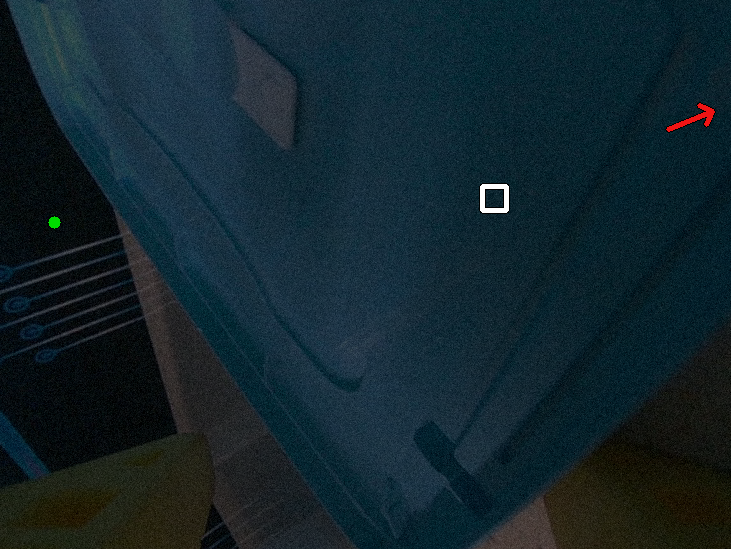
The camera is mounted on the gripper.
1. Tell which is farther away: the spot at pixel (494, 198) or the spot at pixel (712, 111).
the spot at pixel (494, 198)
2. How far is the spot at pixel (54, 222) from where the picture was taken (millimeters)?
about 384 millimetres
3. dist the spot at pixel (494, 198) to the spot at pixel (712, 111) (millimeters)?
about 33 millimetres
